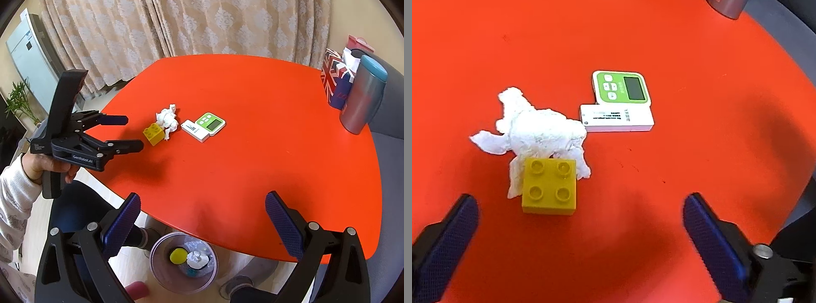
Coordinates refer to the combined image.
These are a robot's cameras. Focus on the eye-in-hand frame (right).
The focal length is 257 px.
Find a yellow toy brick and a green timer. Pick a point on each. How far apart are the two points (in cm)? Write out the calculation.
Yellow toy brick: pixel (548, 191), depth ≈ 14.6 cm
Green timer: pixel (619, 88), depth ≈ 21.5 cm
Offset in the image plane ≈ 8.8 cm
Depth offset = 21.5 - 14.6 = 6.9 cm
Distance = √(offset in the image plane² + depth offset²) = √(8.8² + 6.9²) = 11.2 cm
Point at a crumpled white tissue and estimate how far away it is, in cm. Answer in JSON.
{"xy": [536, 132], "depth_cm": 16.8}
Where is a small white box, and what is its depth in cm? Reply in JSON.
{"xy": [616, 118], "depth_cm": 19.5}
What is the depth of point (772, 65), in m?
0.303
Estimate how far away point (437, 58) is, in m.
0.216
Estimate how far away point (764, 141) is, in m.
0.217
